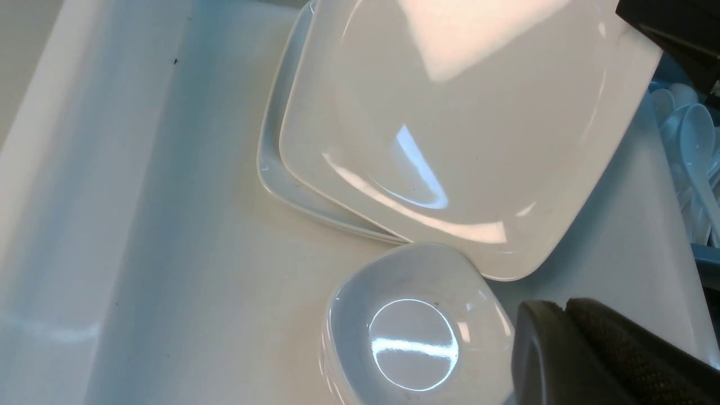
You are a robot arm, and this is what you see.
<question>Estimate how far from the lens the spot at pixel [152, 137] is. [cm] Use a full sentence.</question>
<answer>The camera sees the spot at pixel [152, 137] at a depth of 42.8 centimetres.</answer>
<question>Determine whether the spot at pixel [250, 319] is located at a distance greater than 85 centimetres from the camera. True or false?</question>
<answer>false</answer>
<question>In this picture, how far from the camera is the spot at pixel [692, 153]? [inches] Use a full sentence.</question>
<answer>Relative to the camera, the spot at pixel [692, 153] sits at a depth of 19.9 inches.</answer>
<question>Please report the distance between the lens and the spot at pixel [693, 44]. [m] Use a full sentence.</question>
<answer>Along the camera's viewing axis, the spot at pixel [693, 44] is 0.256 metres out.</answer>
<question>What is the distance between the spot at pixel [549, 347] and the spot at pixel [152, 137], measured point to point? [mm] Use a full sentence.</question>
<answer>The real-world distance between the spot at pixel [549, 347] and the spot at pixel [152, 137] is approximately 403 millimetres.</answer>
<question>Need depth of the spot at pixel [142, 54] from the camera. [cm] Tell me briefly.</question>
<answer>The depth of the spot at pixel [142, 54] is 39.4 centimetres.</answer>
